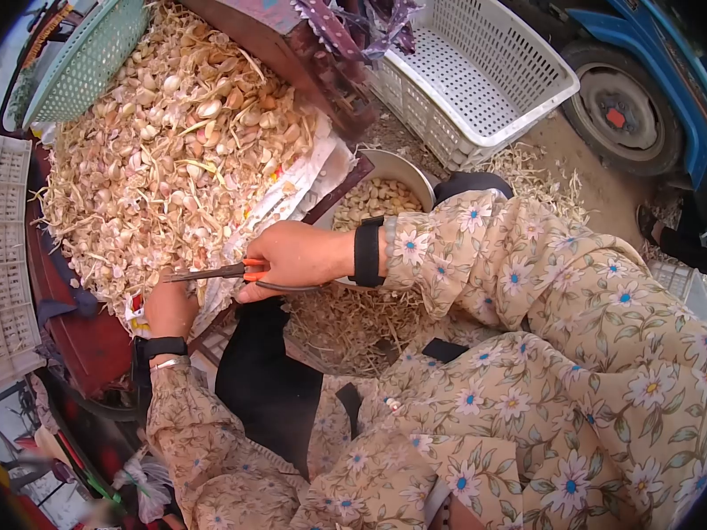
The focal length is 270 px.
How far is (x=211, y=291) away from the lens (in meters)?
0.374

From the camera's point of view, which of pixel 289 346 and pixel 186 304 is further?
pixel 289 346

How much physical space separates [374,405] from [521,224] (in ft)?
0.874

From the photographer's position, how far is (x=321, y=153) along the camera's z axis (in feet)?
0.959

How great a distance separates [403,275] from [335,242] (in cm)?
6.8

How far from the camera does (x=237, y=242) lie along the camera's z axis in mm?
347

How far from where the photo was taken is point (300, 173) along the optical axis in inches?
12.78

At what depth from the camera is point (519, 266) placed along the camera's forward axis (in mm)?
191

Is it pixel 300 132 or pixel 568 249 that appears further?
pixel 300 132

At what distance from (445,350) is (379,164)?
39.2 cm

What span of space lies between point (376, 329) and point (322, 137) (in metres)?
0.550

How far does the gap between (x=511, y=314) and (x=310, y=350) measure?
0.681m

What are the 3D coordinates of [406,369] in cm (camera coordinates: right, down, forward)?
(6.5, 12.9, 31.6)

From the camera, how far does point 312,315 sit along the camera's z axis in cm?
71.8

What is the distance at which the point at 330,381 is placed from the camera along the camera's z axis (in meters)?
0.396

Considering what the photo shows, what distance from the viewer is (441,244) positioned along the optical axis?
0.214 metres

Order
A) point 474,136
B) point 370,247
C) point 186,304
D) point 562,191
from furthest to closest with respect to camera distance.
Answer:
point 562,191, point 474,136, point 186,304, point 370,247

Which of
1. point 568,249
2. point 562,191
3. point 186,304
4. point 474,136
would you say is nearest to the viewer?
point 568,249

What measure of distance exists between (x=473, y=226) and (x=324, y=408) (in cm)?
33.4

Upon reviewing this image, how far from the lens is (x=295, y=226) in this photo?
0.263m

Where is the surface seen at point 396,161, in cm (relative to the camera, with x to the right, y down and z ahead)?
(8.2, -20.0, 49.5)

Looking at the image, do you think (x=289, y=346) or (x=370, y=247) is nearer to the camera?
(x=370, y=247)

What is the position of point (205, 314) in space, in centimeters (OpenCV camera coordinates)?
(-23.9, 8.0, 39.0)
